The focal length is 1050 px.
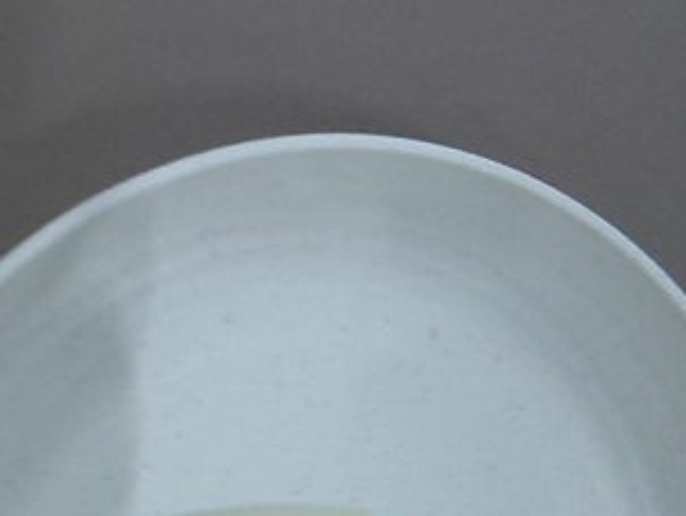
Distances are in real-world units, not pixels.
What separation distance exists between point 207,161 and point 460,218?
5.3cm

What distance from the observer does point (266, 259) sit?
206 millimetres

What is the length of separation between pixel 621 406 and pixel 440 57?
0.270ft

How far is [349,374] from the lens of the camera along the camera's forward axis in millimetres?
216

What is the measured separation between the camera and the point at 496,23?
0.233 metres

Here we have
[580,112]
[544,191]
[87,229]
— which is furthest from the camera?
[580,112]

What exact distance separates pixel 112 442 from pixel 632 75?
140 mm

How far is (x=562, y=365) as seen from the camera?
0.230 m

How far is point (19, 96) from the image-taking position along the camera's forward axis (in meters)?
0.194

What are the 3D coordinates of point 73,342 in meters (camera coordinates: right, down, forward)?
(-0.050, 0.016, 0.192)

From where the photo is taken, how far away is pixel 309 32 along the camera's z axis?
21.7 centimetres

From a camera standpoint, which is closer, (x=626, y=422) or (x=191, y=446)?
(x=191, y=446)

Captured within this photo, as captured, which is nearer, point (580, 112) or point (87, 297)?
point (87, 297)

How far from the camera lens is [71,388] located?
0.633 ft

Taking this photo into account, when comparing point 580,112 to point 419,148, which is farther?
point 580,112

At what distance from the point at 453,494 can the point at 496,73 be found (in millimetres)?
90

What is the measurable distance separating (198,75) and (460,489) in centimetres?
10.1

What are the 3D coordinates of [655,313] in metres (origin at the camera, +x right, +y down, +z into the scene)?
(0.063, 0.011, 0.227)

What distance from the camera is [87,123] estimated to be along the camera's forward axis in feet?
0.652

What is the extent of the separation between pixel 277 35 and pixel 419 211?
0.151 feet

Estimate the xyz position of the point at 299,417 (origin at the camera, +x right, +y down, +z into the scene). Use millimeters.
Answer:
(-9, 32, 212)

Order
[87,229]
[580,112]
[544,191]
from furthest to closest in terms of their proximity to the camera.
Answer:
[580,112] > [544,191] > [87,229]

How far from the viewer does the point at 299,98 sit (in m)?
0.216
